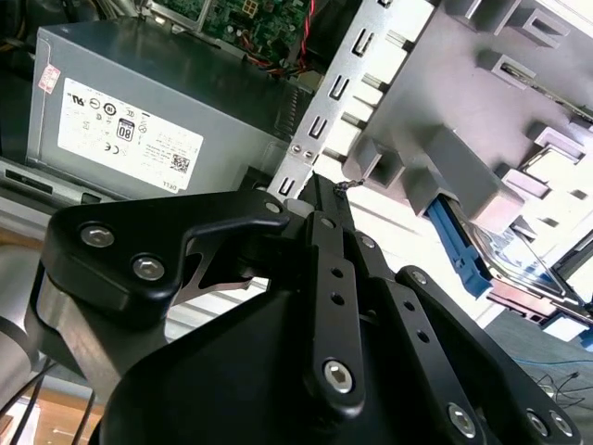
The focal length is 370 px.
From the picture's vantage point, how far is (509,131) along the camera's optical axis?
1.141 feet

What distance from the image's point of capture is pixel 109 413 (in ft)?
0.174

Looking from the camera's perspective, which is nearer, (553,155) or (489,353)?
(489,353)

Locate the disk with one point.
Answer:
(519, 251)

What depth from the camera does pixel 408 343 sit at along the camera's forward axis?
7.9 centimetres

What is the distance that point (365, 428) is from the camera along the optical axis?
64 millimetres

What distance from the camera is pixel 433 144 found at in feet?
1.158

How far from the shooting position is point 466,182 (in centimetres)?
26.8

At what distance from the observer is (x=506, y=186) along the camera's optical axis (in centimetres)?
24.2

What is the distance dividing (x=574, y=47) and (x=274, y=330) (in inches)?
14.73

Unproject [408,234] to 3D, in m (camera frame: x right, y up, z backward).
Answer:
(0.130, -0.016, -0.423)

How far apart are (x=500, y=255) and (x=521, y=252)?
0.044 metres

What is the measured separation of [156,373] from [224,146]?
0.165 m

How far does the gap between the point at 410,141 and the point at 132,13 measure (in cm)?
27.4

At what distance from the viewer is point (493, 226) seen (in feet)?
0.805

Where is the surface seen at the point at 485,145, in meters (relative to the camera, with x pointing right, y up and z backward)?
(0.185, 0.074, -0.356)

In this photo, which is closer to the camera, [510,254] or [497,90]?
[510,254]

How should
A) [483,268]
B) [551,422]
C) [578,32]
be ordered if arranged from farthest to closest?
[578,32] > [483,268] > [551,422]
